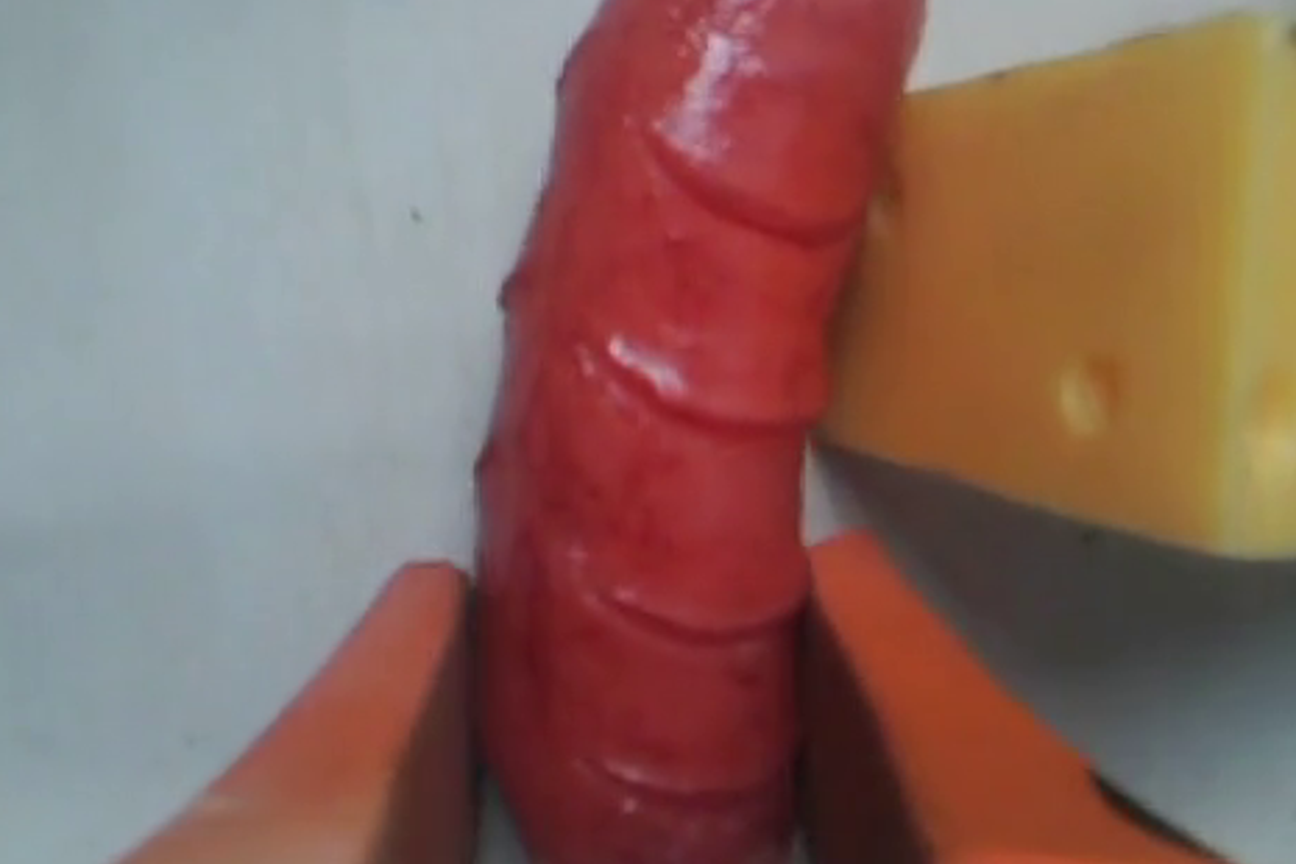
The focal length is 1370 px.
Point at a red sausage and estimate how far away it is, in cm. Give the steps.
Location: (703, 235)
Edge pixels: (505, 352), (821, 404)
Apparent size = sqrt((821 - 505)^2 + (404 - 352)^2) = 320 px
True size: about 2.6 cm
Depth = focal length * true size / apparent size = 1370 * 2.6 / 320 = 11.1 cm
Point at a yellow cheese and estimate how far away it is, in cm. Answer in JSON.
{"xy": [1163, 294], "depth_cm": 9.1}
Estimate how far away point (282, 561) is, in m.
0.131
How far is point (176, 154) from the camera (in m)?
0.133
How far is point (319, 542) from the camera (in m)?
0.131
